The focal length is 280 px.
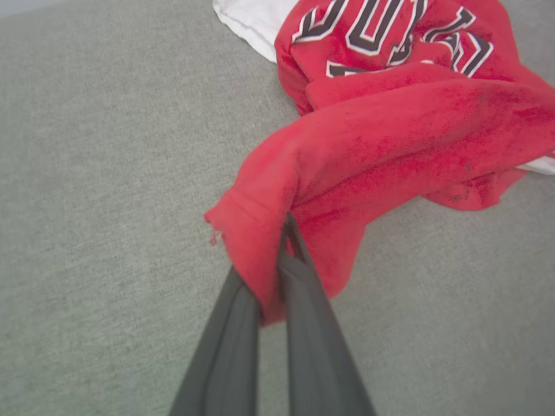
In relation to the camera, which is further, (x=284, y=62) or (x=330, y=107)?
(x=284, y=62)

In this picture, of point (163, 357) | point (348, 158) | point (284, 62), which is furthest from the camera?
point (284, 62)

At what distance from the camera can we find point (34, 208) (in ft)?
0.576

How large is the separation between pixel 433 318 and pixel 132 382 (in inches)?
6.63

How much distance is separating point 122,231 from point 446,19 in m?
0.246

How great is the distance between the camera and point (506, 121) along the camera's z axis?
16.1 cm

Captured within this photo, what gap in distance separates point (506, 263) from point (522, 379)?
0.067 metres

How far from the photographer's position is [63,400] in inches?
5.60

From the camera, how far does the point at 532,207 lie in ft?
0.610

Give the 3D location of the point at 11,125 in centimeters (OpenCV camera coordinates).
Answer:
(-19.5, -6.0, 20.2)

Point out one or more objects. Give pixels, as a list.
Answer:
- garment (287, 190)

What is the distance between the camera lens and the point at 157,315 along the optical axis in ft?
0.510

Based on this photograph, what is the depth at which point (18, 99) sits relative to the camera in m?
0.213

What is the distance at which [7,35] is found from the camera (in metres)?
0.254

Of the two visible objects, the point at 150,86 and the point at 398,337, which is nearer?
the point at 398,337

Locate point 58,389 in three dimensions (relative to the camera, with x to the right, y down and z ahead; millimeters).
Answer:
(-112, 94, 143)

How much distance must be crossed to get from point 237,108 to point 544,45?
300 millimetres

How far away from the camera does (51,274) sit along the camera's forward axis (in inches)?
6.35
